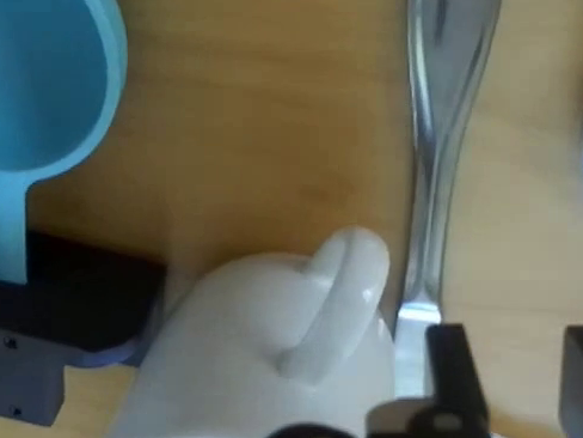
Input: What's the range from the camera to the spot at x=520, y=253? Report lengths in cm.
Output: 28.9 centimeters
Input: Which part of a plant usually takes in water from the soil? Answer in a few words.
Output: The roots
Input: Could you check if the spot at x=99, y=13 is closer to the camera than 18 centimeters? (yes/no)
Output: no
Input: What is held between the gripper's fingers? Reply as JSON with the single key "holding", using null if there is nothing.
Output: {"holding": null}
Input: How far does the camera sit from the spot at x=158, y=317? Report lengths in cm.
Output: 31.5 centimeters
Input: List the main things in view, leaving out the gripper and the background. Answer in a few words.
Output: Blue scoop, white ceramic item with a handle, metal knife, black and grey object
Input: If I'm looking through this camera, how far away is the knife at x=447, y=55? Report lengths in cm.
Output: 25.2 centimeters
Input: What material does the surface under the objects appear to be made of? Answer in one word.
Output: Wood
